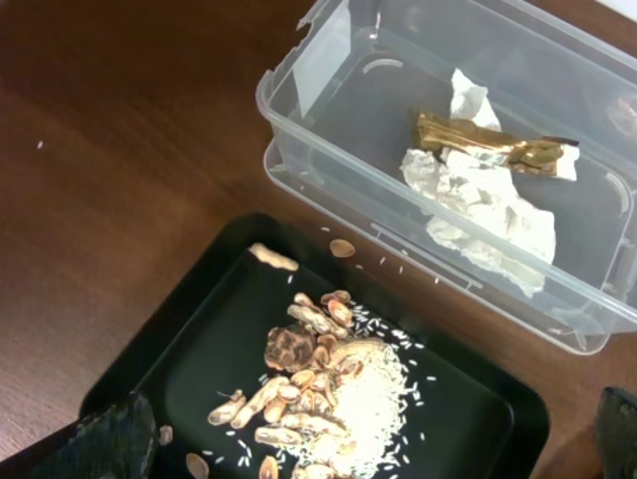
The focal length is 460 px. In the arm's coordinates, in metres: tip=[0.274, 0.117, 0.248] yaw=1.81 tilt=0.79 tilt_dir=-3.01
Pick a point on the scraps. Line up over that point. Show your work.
Scraps: at (336, 401)
Where the gripper would land: (340, 411)
Offset right in the picture ≈ -0.003 m
Offset up in the picture ≈ 0.007 m
Picture right, in the arm's axes = (cos(yaw), sin(yaw)) = (cos(1.81), sin(1.81)) = (-0.237, 0.972)
Picture up, in the arm's axes = (-sin(yaw), cos(yaw)) = (-0.972, -0.237)
Move = offset right · picture right + offset up · picture up = -0.003 · (-0.237, 0.972) + 0.007 · (-0.972, -0.237) = (-0.006, -0.005) m
New position = tip + move = (0.274, 0.117) + (-0.006, -0.005) = (0.268, 0.112) m
Length of the move = √((-0.006)² + (-0.005)²) = 0.008 m
Lined up already (within 0.02 m)? 0.008 < 0.02, so yes
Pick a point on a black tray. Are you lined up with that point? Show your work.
Black tray: at (181, 323)
Where the gripper would land: (340, 411)
Offset right in the picture ≈ -0.118 m
Offset up in the picture ≈ 0.061 m
Picture right, in the arm's axes = (cos(yaw), sin(yaw)) = (cos(1.81), sin(1.81)) = (-0.237, 0.972)
Picture up, in the arm's axes = (-sin(yaw), cos(yaw)) = (-0.972, -0.237)
Move = offset right · picture right + offset up · picture up = -0.118 · (-0.237, 0.972) + 0.061 · (-0.972, -0.237) = (-0.031, -0.129) m
New position = tip + move = (0.274, 0.117) + (-0.031, -0.129) = (0.243, -0.012) m
Length of the move = √((-0.031)² + (-0.129)²) = 0.133 m
Lined up (within 0.02 m)? 0.133 ≥ 0.02, so no
